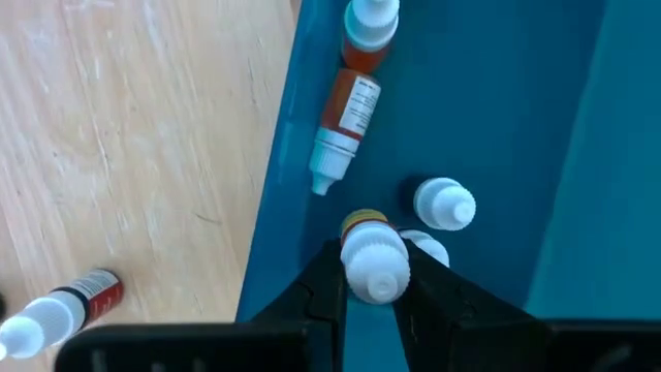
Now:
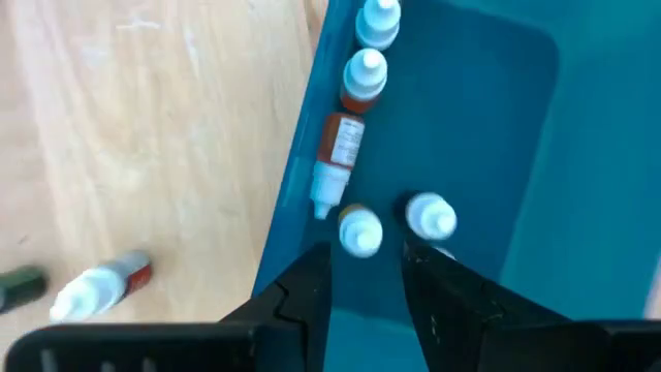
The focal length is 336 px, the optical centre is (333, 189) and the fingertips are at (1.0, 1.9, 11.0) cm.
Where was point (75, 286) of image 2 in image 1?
[20, 318]
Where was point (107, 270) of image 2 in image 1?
[65, 294]
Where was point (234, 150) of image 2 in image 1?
[210, 148]
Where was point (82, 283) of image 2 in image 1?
[28, 314]
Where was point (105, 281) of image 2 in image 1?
[59, 308]
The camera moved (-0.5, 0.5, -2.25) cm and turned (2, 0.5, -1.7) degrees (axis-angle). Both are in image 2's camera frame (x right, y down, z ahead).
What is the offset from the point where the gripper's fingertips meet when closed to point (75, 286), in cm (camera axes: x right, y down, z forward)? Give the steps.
In image 1: (20, 318)
Lens distortion: small
Corrected for the turn = (20, 318) rotated by (-2, -0.5, 1.7) degrees = (6, 323)
Parallax in x = 6 − 75 = -69 px
Pixels from centre = 6 − 333 = -327 px
Depth = (focal length × move right − pixels from centre × move ahead) / parallax = (336 × (-0.5) − (-327) × (-2.25)) / (-69) = (-168 − 735.75) / (-69) = -903.75 / (-69) = 13.1 cm
Right of the camera ≈ -10.2 cm
Down from the camera ≈ 3.9 cm
Offset = (right, down, depth) − fingertips = (-10.2, 3.9, 13.1) − (1.0, 1.9, 11.0) = (-11.2, 2.0, 2.1) cm
Would closing now pinch that exact spot? no
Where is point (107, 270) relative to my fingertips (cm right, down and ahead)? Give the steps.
In image 1: (65, 294)
Lens distortion: small
Corrected for the turn = (65, 294) rotated by (-2, -0.5, 1.7) degrees = (54, 300)
Parallax in x = 54 − 107 = -53 px
Pixels from centre = 54 − 333 = -279 px
Depth = (focal length × move right − pixels from centre × move ahead) / parallax = (336 × (-0.5) − (-279) × (-2.25)) / (-53) = (-168 − 627.75) / (-53) = -795.75 / (-53) = 15.0 cm
Right of the camera = (x − centre x) × depth / focal length = (107 − 333) × 15.0 / 336 = -10.1 cm
Down from the camera = (y − centre y) × depth / focal length = (270 − 189) × 15.0 / 336 = 3.6 cm
Offset = (right, down, depth) − fingertips = (-10.1, 3.6, 15.0) − (1.0, 1.9, 11.0) = (-11.1, 1.7, 4.0) cm
Would closing now pinch that exact spot? no
